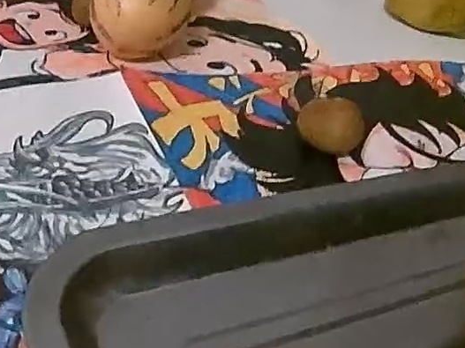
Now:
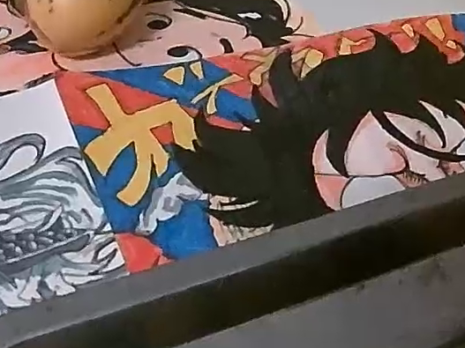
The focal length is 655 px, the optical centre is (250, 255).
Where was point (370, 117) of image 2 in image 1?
[379, 127]
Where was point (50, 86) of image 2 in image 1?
[115, 77]
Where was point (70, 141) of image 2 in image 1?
[136, 118]
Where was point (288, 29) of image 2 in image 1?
[307, 59]
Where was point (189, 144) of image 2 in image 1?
[234, 132]
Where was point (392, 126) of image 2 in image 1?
[397, 134]
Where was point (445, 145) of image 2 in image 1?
[440, 152]
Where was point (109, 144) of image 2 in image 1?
[170, 125]
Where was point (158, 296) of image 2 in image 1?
[228, 227]
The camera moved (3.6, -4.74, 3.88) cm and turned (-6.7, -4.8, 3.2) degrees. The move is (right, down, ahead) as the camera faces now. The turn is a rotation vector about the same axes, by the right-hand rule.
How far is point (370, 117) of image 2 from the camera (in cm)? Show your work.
Same point in image 1: (379, 127)
Lens distortion: small
Corrected for the turn = (379, 127) rotated by (6.7, 4.8, -3.2) degrees = (432, 33)
Shift in y = 33 - 117 = -84 px
Pixels from centre = 33 - 255 = -222 px
Depth = (focal length × move down - pixels from centre × move ahead) / shift = (655 × (-4.74) - (-222) × 3.88) / (-84) = (-3104.7 - (-861.36)) / (-84) = -2243.34 / (-84) = 26.7 cm
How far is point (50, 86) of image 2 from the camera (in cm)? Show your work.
Same point in image 1: (115, 77)
Lens distortion: too large to triangulate
Depth ≈ 25.3 cm
